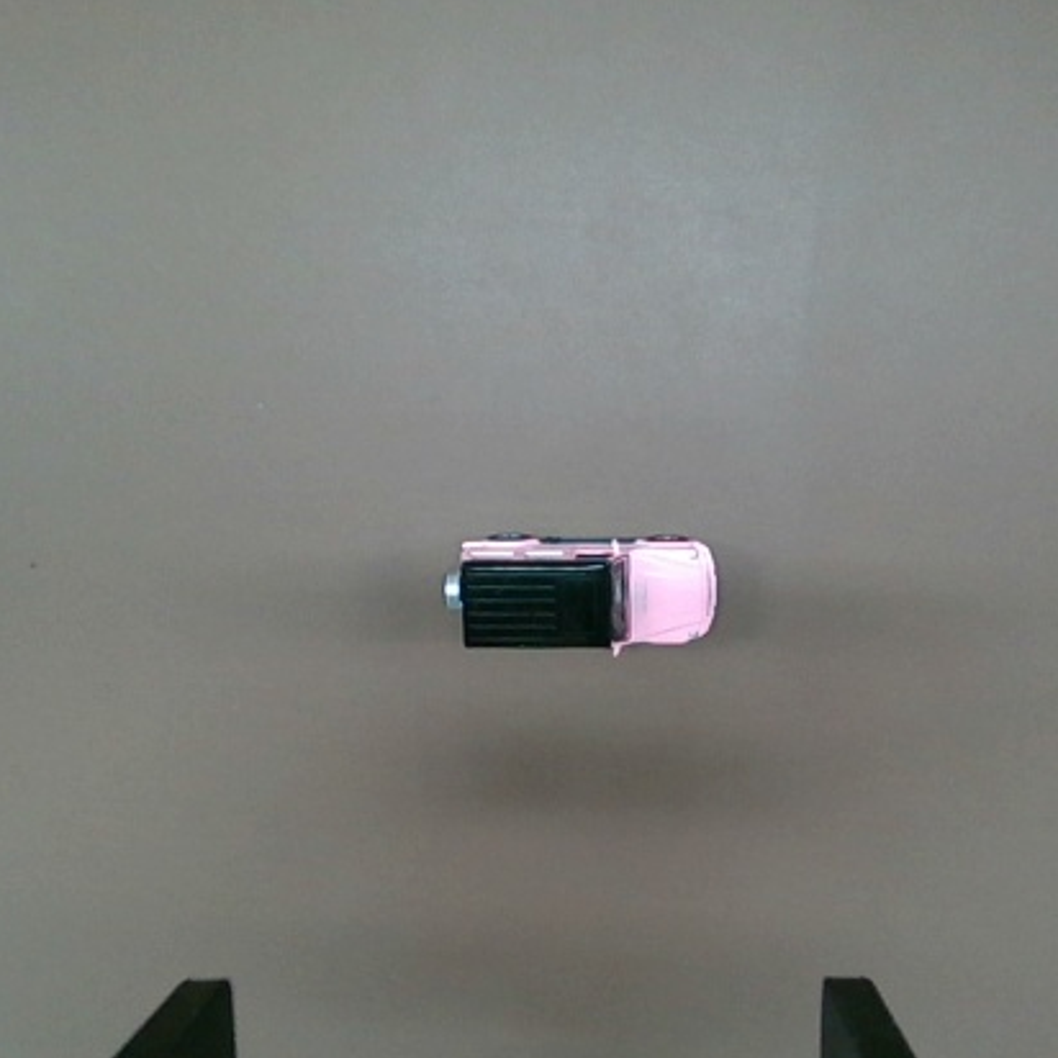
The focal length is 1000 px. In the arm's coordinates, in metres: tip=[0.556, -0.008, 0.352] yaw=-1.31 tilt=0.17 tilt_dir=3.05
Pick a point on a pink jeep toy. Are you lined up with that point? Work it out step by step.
Pink jeep toy: pixel (525, 591)
Spot straight below the gripper: (611, 586)
Offset right in the image: about -0.040 m
Offset up in the image: about -0.002 m
Image right, in the arm's axes = (cos(yaw), sin(yaw)) = (cos(-1.31), sin(-1.31)) = (0.258, -0.966)
Image up, in the arm's axes = (-sin(yaw), cos(yaw)) = (0.966, 0.258)
Move = offset right * image right + offset up * image up = -0.040 * (0.258, -0.966) + (-0.002) * (0.966, 0.258) = (-0.012, 0.038) m
Target = tip + move = (0.556, -0.008) + (-0.012, 0.038) = (0.544, 0.030) m
Length of the move = sqrt((-0.012)^2 + 0.038^2) = 0.040 m
Lined up (within 0.02 m)? 0.040 >= 0.02, so no
